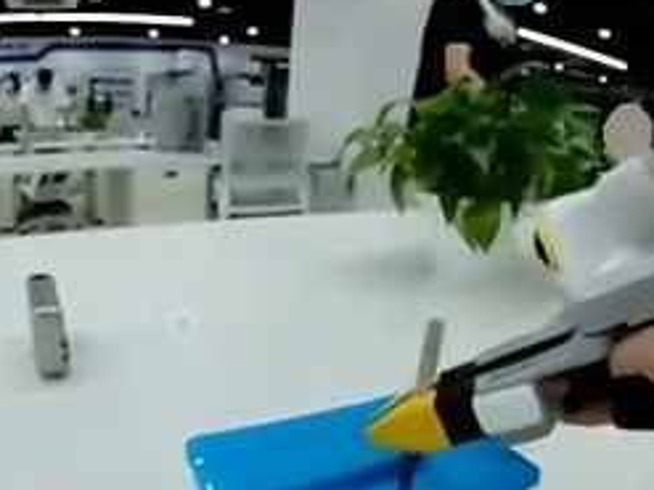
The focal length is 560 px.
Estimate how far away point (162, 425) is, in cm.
39.5
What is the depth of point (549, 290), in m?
0.825
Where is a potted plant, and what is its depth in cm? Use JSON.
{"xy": [485, 149], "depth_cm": 70.4}
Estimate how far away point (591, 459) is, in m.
0.379
